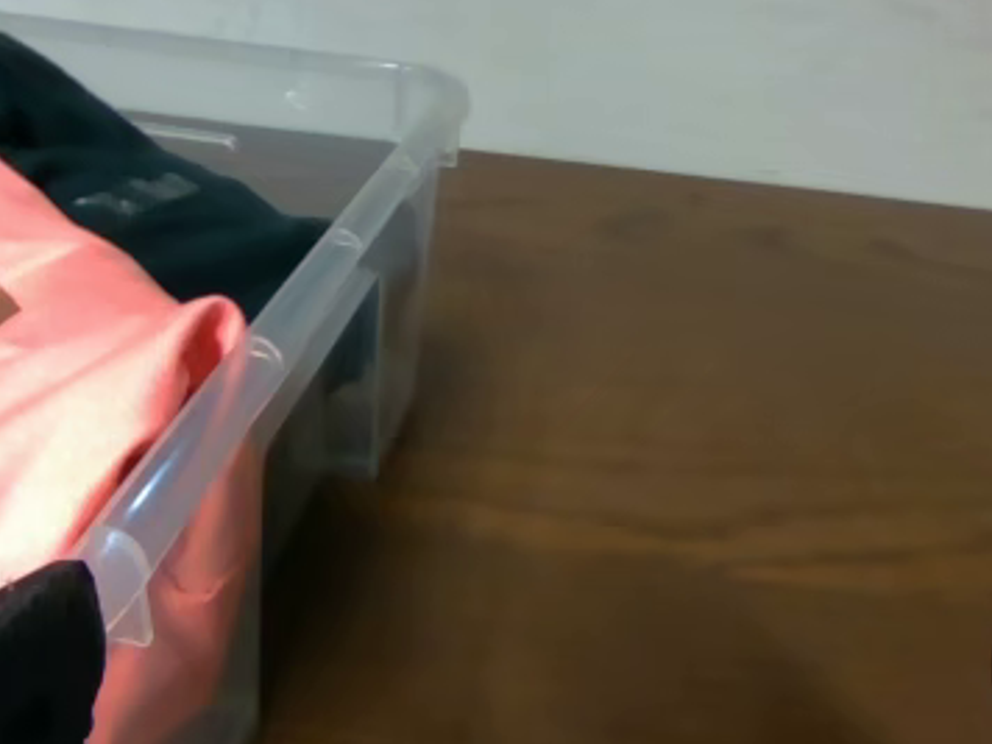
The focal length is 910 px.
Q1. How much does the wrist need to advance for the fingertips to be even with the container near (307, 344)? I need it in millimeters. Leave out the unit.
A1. 115

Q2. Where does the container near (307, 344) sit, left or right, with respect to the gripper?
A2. left

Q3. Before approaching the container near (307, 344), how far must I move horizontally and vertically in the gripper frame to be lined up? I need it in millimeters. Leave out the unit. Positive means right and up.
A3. (-56, -23)

